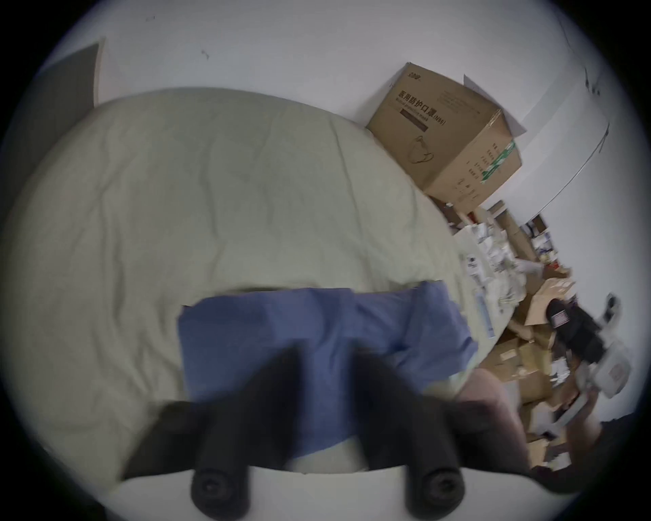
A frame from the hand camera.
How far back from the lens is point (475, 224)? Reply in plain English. Estimated at 35.8 inches.
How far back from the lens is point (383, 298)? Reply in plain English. Estimated at 10.2 inches.
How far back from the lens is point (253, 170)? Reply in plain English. Estimated at 12.6 inches.
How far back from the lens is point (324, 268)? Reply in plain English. Estimated at 10.8 inches.
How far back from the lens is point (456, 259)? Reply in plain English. Estimated at 20.4 inches.
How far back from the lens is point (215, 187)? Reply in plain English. Estimated at 10.3 inches.
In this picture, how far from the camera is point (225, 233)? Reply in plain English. It's roughly 9.1 inches from the lens.
